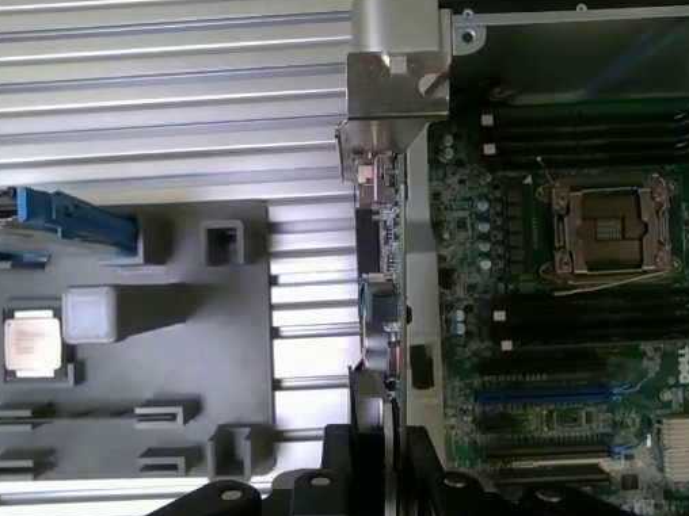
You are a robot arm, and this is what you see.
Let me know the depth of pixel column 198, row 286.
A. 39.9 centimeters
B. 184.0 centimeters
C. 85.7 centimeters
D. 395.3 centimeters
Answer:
A
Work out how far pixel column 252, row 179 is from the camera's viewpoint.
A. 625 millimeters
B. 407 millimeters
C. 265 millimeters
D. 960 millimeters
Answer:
B
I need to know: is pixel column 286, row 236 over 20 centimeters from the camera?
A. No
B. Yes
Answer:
B
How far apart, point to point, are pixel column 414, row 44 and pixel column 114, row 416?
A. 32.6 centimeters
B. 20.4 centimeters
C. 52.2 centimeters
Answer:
A
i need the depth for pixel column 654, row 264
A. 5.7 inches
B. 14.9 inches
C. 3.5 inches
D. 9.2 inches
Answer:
B
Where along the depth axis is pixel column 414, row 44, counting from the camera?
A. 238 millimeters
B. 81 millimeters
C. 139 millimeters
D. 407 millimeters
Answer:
A
